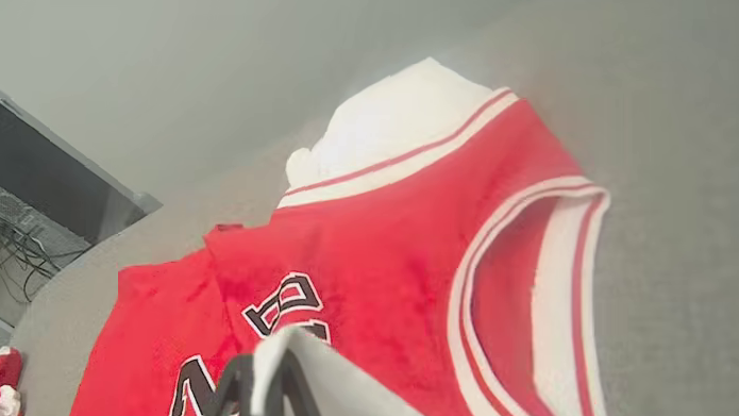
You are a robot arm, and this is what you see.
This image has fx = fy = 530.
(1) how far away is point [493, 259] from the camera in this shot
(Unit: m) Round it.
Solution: Around 0.25 meters.
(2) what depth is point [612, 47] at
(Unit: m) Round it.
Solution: Looks like 0.32 meters.
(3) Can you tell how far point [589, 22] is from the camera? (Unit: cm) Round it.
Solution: Close to 34 centimeters.
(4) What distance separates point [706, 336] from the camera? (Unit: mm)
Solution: It's roughly 197 millimeters from the lens.
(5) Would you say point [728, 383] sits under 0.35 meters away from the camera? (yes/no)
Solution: Yes.
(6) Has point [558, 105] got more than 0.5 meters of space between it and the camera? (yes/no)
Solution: No.
